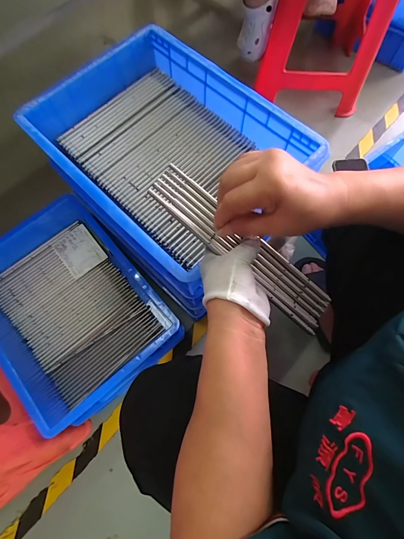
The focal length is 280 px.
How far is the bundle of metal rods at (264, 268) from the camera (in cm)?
32.4
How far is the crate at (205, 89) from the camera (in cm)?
46.4
